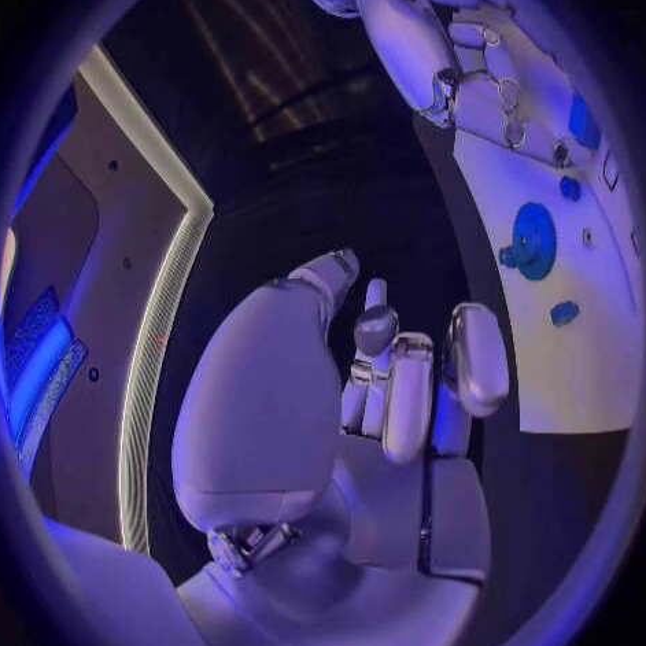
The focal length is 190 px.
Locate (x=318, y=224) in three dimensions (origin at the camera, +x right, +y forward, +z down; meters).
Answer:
(-0.020, 0.850, -0.384)

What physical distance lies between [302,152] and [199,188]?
917mm

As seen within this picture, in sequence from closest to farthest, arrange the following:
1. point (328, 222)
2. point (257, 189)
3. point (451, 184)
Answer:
point (451, 184)
point (328, 222)
point (257, 189)

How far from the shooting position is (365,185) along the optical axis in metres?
0.848

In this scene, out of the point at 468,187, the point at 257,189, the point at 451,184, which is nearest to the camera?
the point at 468,187

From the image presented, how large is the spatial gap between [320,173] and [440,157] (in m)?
0.900

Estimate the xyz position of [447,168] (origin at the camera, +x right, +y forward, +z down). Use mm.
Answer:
(267, 290, -267)

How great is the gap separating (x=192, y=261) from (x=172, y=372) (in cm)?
68.6

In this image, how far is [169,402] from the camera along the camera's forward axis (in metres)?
0.750

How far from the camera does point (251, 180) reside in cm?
133.2

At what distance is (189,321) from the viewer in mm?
911

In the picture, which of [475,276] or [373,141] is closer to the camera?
[475,276]

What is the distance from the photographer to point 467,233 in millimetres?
266

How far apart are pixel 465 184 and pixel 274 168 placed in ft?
4.772

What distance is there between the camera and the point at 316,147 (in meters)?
1.152

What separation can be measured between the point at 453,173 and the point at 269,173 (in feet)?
4.636

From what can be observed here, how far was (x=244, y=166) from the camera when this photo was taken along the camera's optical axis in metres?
1.258

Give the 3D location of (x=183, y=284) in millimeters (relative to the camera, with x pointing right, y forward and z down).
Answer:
(-970, 1059, -216)

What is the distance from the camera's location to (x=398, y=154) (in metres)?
0.878

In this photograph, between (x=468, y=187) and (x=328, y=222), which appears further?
(x=328, y=222)

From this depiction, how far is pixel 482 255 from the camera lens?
0.728ft

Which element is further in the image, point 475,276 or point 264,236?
point 264,236

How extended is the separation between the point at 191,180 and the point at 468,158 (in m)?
1.829
